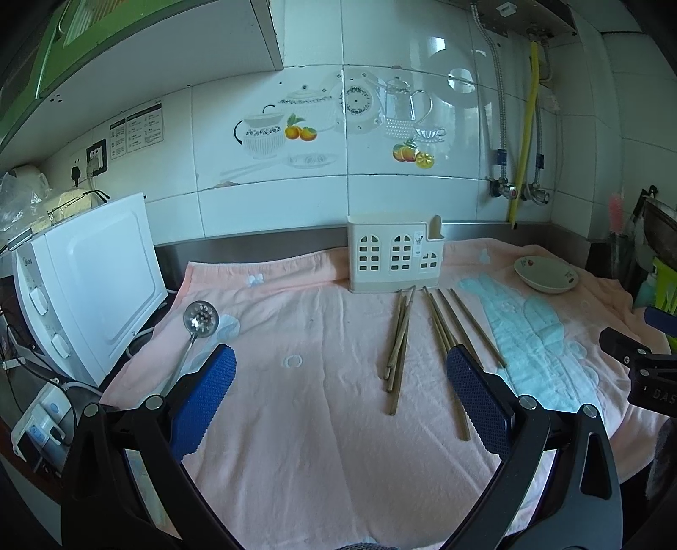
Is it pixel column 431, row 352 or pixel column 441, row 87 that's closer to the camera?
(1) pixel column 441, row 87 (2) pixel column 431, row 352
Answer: (2) pixel column 431, row 352
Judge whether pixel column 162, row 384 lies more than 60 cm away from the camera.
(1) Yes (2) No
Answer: (2) No
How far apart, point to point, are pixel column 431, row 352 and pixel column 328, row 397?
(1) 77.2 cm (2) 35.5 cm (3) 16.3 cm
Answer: (3) 16.3 cm
